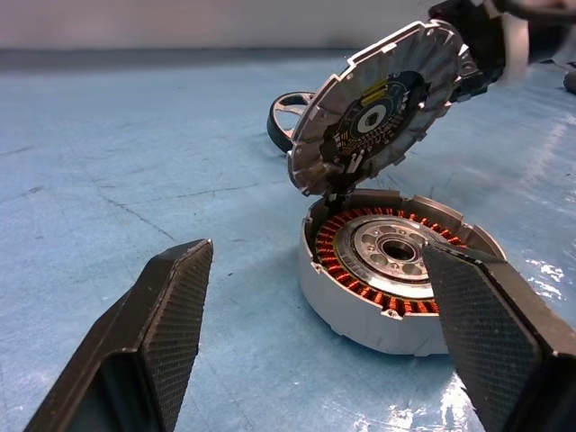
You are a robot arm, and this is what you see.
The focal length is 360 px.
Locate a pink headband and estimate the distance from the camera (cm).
I don't see the pink headband anywhere in the frame.

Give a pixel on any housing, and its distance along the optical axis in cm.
<388, 269>, 16.1cm

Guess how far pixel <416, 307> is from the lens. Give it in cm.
about 14.9cm

